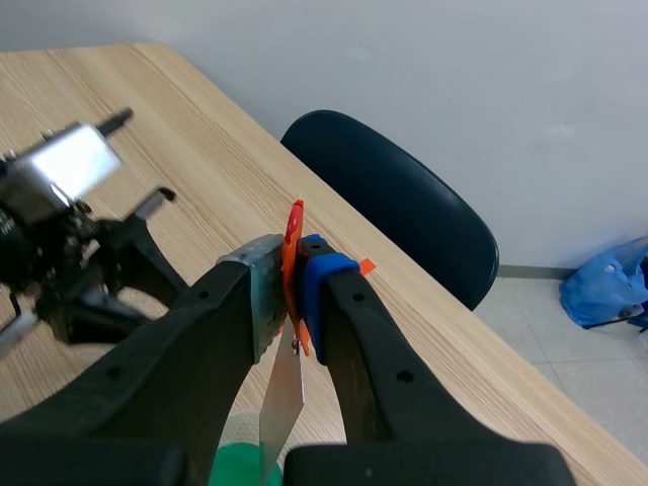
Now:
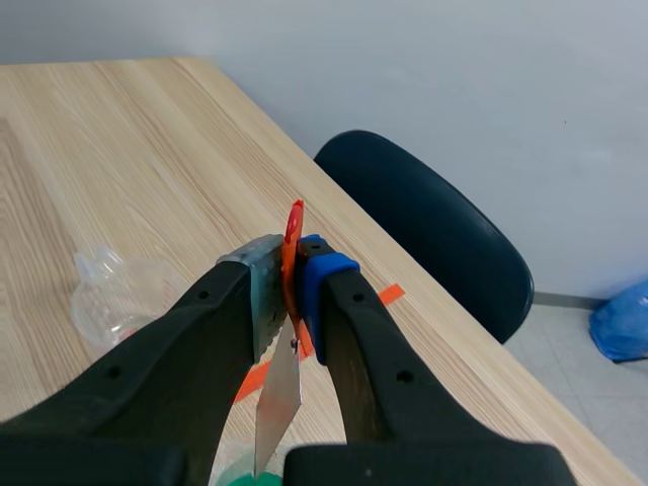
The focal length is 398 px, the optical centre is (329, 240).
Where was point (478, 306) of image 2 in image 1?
[448, 276]
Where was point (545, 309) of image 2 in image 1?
[517, 281]
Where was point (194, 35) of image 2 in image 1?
[152, 20]
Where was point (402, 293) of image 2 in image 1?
[373, 267]
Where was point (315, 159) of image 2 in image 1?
[282, 141]
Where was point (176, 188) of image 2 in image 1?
[142, 176]
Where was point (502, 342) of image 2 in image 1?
[472, 309]
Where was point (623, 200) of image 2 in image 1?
[585, 172]
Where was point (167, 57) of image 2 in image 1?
[125, 43]
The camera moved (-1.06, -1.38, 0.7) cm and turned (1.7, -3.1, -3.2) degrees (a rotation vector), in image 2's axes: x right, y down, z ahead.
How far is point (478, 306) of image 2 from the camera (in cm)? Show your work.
Match in image 1: (448, 276)
Lens distortion: small
Corrected for the turn = (448, 276) rotated by (-1.7, 3.1, 3.2) degrees = (470, 296)
Shift in y = 296 - 306 = -10 px
Pixels from centre = 296 - 240 = 56 px
Depth = (focal length · move down - pixels from centre · move ahead) / shift = (398 · (-1.38) - 56 · 0.7) / (-10) = (-549.24 - 39.2) / (-10) = -588.44 / (-10) = 58.8 cm
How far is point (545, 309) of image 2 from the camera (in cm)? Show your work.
Match in image 1: (517, 281)
Lens distortion: small
Corrected for the turn = (517, 281) rotated by (-1.7, 3.1, 3.2) degrees = (542, 306)
Shift in x = 542 - 545 = -3 px, too small to triangulate
Estimated depth ≈ 169.1 cm
